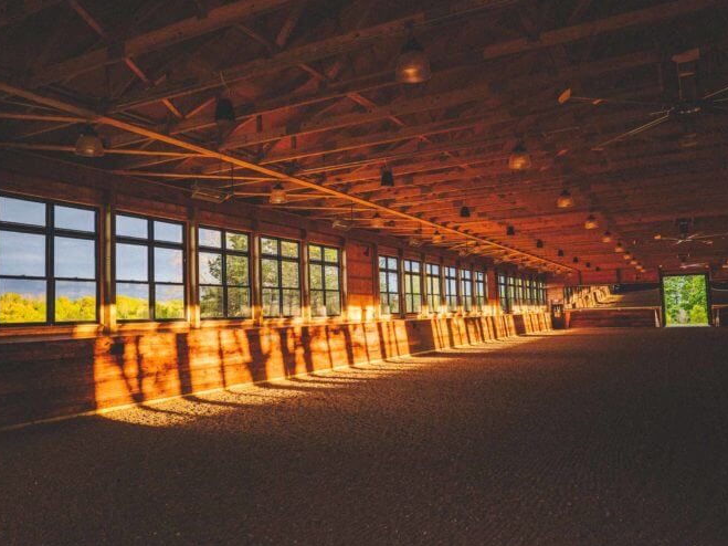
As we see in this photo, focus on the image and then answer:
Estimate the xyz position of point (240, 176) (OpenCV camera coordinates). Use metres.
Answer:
(-2.32, -1.81, 9.94)

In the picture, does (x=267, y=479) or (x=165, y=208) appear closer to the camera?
(x=267, y=479)

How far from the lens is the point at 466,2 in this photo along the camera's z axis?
4074 millimetres

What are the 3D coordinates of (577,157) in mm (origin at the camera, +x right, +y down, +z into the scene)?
(3866, -2092, 9436)

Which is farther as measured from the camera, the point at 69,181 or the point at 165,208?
the point at 165,208

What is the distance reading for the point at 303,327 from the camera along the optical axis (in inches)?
434

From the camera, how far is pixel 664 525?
2.84 metres

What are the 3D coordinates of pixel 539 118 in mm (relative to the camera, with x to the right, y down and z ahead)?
(2579, -2260, 7654)

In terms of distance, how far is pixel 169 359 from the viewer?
8394 mm

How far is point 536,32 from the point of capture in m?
4.68

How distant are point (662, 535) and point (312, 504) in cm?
201

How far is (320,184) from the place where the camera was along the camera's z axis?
10460 millimetres

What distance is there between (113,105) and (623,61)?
561cm

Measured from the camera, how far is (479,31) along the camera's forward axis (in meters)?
6.45

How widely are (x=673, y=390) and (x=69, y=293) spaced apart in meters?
9.46

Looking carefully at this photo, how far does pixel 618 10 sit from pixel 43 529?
693cm

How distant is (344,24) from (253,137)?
8.27 feet

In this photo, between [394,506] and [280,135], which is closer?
[394,506]

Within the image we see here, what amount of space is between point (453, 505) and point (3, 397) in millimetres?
5761

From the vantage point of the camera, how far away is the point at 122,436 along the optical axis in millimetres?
5763

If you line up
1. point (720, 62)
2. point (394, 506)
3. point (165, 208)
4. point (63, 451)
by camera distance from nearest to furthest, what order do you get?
point (394, 506)
point (63, 451)
point (720, 62)
point (165, 208)

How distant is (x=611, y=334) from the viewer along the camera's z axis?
2302cm

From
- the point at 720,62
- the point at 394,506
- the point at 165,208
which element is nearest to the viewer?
the point at 394,506
